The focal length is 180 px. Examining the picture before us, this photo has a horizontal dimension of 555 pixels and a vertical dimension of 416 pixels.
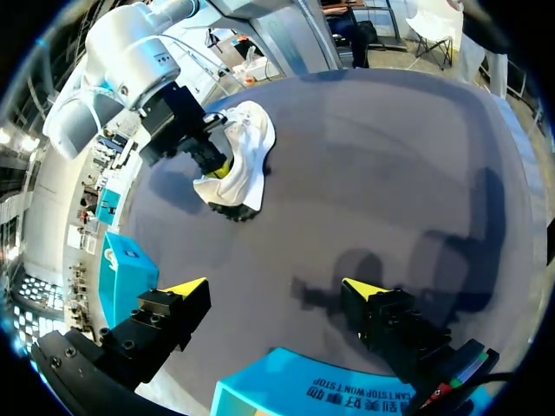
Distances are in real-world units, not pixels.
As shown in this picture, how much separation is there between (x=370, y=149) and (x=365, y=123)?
6.5cm

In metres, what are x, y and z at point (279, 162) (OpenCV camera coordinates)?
(0.007, -0.099, 0.354)

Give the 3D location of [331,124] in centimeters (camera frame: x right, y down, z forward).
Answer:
(11.2, -17.6, 32.6)

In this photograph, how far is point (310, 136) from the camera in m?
0.339

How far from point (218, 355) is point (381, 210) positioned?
0.407 meters

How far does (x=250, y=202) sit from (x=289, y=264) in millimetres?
130

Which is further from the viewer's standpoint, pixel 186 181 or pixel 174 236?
pixel 186 181

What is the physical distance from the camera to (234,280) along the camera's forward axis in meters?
0.318

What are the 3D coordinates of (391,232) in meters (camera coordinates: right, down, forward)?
(0.164, 0.029, 0.223)

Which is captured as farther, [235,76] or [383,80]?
[235,76]

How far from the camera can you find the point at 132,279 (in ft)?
1.204

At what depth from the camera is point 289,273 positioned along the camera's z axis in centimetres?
27.6

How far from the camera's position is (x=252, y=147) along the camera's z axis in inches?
12.73

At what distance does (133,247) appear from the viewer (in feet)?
1.708

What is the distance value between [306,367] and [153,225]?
61.3cm

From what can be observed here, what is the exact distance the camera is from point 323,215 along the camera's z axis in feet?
0.920

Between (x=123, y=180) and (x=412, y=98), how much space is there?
1.946 meters

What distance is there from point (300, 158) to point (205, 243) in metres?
0.270

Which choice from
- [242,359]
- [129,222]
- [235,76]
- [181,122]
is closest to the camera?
[181,122]

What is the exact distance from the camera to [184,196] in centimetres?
48.1

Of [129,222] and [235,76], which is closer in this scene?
[129,222]

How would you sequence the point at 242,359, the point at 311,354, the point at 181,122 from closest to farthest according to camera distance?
1. the point at 181,122
2. the point at 311,354
3. the point at 242,359

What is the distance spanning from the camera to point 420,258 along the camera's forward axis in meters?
0.191
